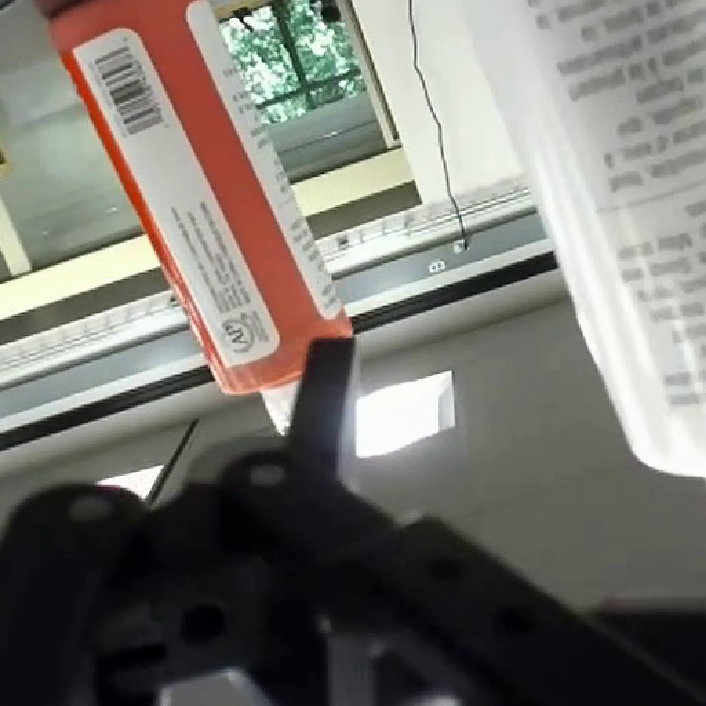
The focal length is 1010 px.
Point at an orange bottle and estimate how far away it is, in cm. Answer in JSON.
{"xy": [195, 181], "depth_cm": 31.9}
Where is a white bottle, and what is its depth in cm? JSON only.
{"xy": [658, 126], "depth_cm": 16.6}
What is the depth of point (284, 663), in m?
0.114
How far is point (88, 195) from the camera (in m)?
4.962
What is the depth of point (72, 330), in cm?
422.6
